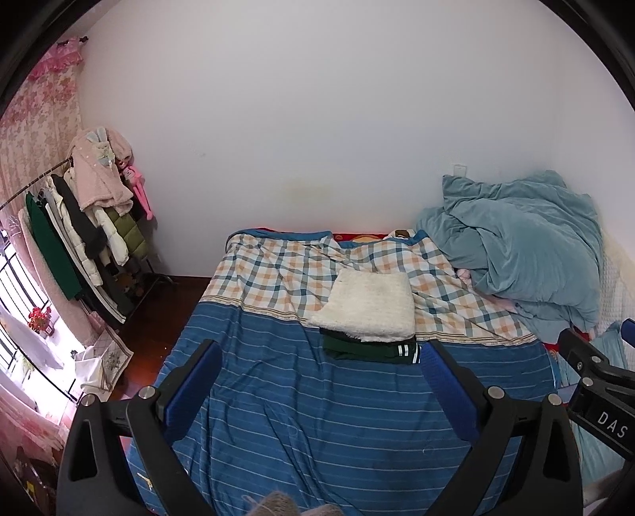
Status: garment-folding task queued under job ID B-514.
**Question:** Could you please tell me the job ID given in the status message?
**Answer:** B-514

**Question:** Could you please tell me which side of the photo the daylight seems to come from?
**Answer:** The daylight seems to come from the left side, where the curtains are.

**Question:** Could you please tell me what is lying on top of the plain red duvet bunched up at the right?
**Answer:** The duvet bunched up at the right is actually a plain light blue-green, not red, and nothing appears to be lying on top of it.

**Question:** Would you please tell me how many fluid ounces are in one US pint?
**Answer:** 16 US fluid ounces

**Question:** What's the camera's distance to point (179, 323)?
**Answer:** ~54.6 inches

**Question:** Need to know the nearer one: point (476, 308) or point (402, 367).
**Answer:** point (402, 367)

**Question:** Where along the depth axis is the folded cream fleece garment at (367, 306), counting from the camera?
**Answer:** ~26.2 inches

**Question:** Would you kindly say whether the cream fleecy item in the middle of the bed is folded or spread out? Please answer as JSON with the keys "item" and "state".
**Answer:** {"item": "cream fleecy item", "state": "folded"}

